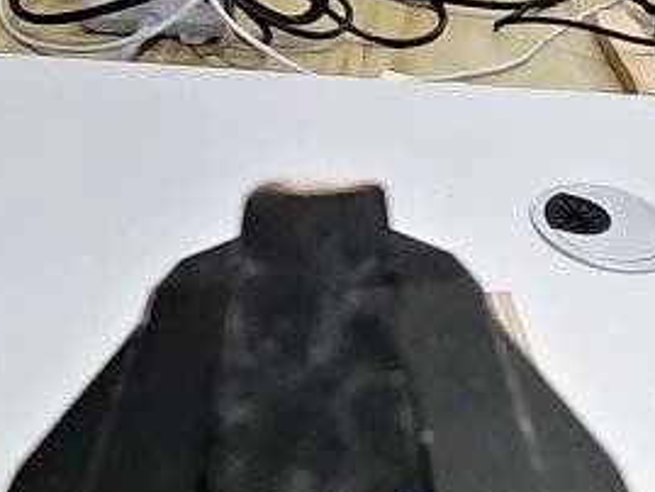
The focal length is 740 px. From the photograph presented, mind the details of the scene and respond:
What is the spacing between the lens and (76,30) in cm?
44.5

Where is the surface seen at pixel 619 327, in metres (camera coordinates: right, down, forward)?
(0.099, 0.027, 0.255)

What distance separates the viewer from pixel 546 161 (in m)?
0.339

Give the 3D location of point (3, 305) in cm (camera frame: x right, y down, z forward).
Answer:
(-10.7, 2.0, 24.5)

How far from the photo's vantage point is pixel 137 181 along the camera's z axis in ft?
1.007

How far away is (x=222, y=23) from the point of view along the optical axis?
17.24 inches

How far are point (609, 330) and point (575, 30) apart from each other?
30.6 cm

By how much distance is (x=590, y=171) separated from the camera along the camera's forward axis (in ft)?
1.094

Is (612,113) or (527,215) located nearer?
(527,215)

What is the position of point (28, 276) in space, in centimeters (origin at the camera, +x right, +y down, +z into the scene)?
(-10.4, 1.0, 25.7)

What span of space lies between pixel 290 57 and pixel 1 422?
288 mm

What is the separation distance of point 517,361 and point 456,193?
245mm

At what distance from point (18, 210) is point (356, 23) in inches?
11.10

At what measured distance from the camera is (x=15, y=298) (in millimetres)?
249

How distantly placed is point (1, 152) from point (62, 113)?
4.0 centimetres

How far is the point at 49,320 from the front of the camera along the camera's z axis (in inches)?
9.50

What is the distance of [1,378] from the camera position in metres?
0.220

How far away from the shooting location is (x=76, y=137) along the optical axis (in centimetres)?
33.0

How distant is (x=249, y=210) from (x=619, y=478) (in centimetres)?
4.6
